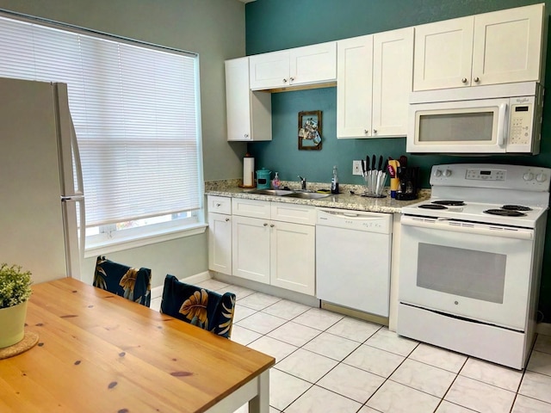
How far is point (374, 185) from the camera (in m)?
3.367
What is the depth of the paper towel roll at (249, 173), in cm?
431.2
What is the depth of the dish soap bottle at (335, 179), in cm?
372.5
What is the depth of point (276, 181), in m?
4.184
